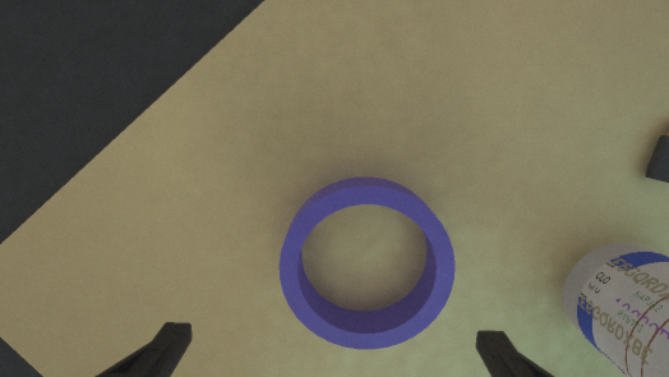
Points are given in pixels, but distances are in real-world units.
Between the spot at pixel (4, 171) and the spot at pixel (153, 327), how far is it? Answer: Roughly 130 mm in a straight line.
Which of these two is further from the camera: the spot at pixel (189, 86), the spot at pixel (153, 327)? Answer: Farther: the spot at pixel (153, 327)
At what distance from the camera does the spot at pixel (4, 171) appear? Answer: Close to 233 mm.
